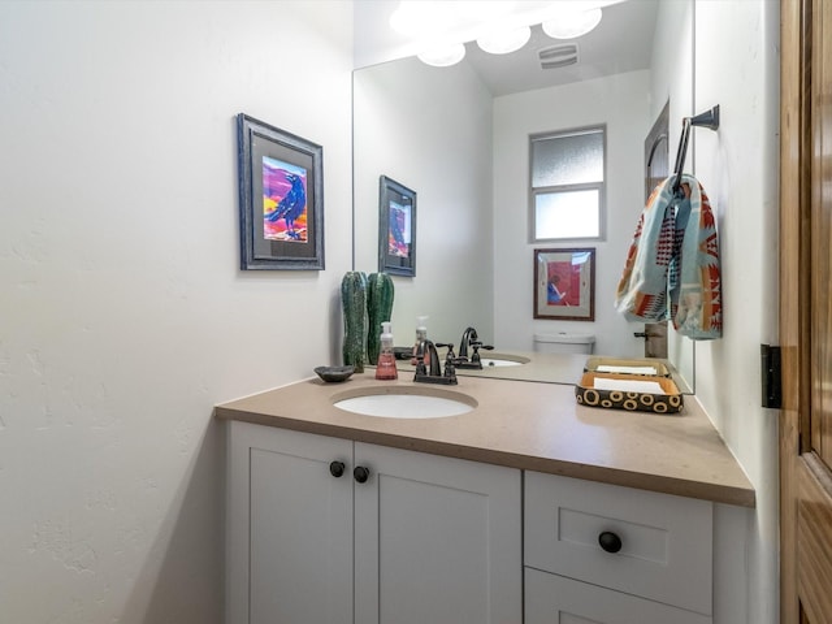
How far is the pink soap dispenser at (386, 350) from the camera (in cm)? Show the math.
Edges: (386, 321), (386, 380)
Real size: about 19.9 cm
Apparent size = 380 - 321 = 59 px
Focal length: about 450 px
Depth = focal length * real size / apparent size = 450 * 19.9 / 59 = 151.8 cm
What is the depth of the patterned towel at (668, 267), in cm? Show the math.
Edges: (688, 174), (688, 338)
Real size: about 32.8 cm
Apparent size = 338 - 174 = 164 px
Depth = focal length * real size / apparent size = 450 * 32.8 / 164 = 90.0 cm
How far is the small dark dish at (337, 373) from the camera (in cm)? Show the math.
Edges: (314, 372), (354, 371)
Real size: about 13.0 cm
Apparent size = sqrt((354 - 314)^2 + (372 - 371)^2) = 40 px
Depth = focal length * real size / apparent size = 450 * 13.0 / 40 = 146.2 cm
